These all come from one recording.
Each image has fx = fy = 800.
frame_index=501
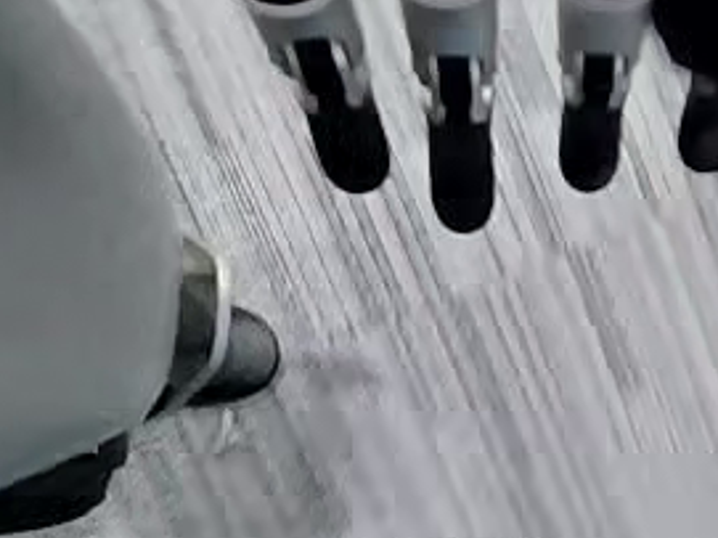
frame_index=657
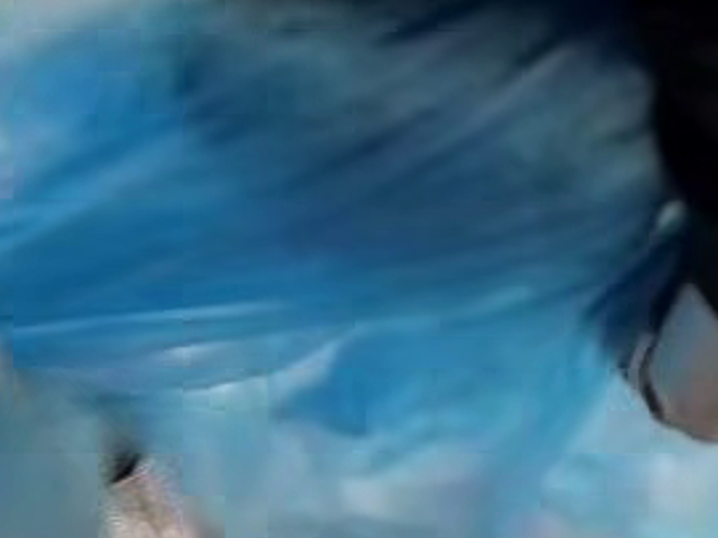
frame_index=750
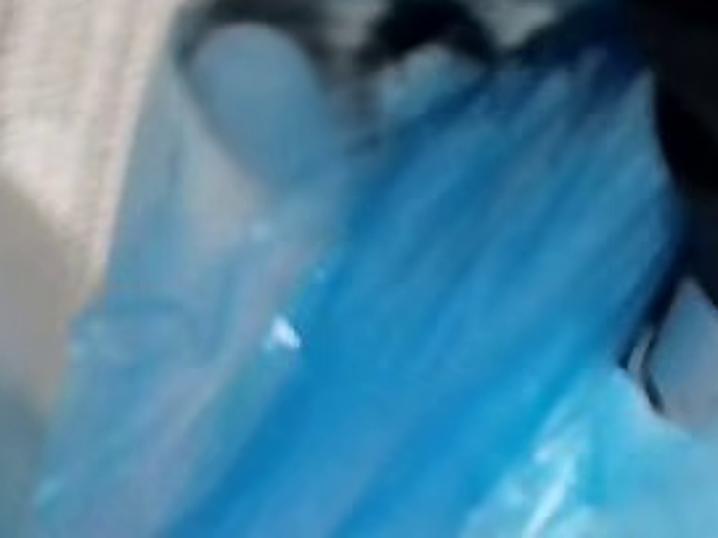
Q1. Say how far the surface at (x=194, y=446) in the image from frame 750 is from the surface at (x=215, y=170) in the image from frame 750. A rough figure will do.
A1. I'd say 3 cm.

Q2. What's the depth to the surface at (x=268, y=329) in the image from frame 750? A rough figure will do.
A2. The surface at (x=268, y=329) in the image from frame 750 sits about 10 cm away.

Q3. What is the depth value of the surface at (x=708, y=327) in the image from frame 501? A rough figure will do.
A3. Somewhere near 60 cm.

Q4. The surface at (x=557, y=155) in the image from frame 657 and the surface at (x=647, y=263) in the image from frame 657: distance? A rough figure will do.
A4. About 2 cm.

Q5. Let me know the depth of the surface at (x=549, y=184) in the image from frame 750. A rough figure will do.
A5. The depth is 8 cm.

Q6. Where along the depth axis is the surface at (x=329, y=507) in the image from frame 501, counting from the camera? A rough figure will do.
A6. Somewhere near 52 cm.

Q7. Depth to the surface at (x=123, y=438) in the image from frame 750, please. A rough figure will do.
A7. I'd say 12 cm.

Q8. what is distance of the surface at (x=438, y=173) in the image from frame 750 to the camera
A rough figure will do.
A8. Approximately 9 cm.

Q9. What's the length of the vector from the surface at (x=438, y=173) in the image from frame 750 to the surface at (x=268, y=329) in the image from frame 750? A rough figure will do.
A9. roughly 3 cm

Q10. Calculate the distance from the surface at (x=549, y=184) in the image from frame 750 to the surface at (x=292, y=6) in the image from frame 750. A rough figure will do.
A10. Straight line: 4 cm.

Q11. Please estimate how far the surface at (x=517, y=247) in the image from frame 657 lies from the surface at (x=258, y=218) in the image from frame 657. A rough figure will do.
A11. Close to 3 cm.

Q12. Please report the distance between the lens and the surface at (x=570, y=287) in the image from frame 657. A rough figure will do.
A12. 10 cm, roughly.

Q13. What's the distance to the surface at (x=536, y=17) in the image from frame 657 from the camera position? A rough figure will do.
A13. Roughly 9 cm from the viewpoint.

